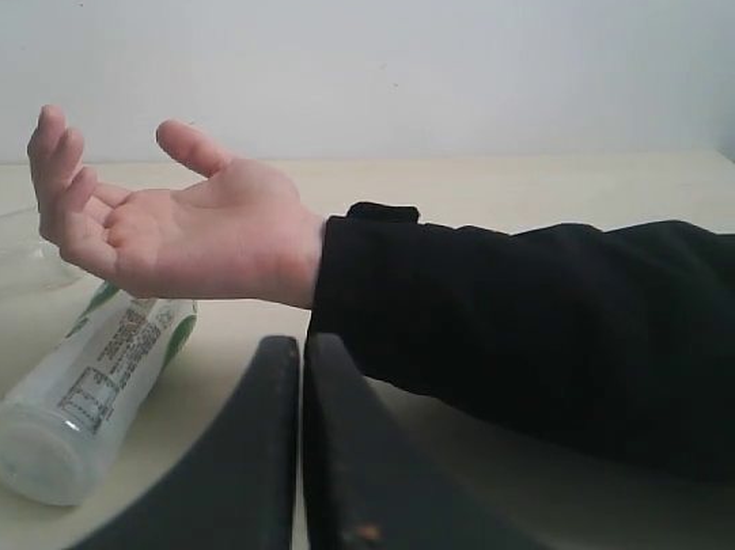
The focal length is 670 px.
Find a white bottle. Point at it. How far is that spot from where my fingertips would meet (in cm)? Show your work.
Where the fingertips would meet: at (307, 385), depth: about 12.0 cm
White bottle: at (50, 440), depth: about 30.5 cm
Forward = object depth - fingertip depth = 30.5 - 12.0 = 18.5 cm
Right of the fingertips: about -11.3 cm
Down from the fingertips: about 7.6 cm
Total distance = sqrt(forward^2 + right^2 + down^2) = sqrt(18.5^2 + (-11.3)^2 + 7.6^2) = 23.0 cm
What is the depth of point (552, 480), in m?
0.348
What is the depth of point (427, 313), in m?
0.275
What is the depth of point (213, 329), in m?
0.456
